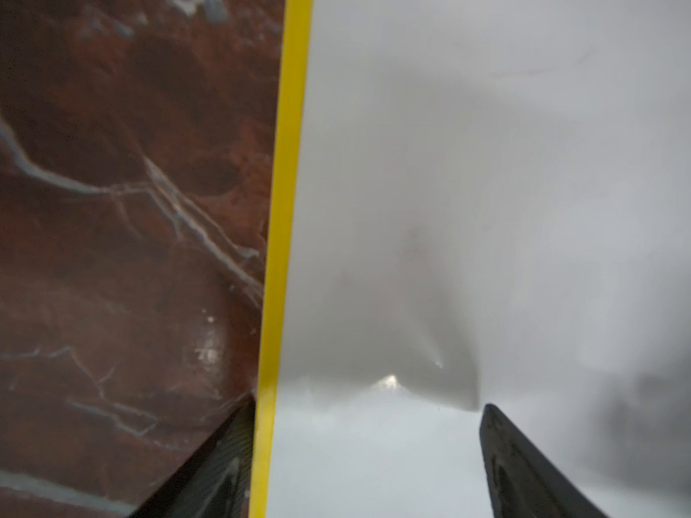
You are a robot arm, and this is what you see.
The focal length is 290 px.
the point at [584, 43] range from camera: 7cm
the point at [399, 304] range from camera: 9cm
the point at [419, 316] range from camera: 9cm
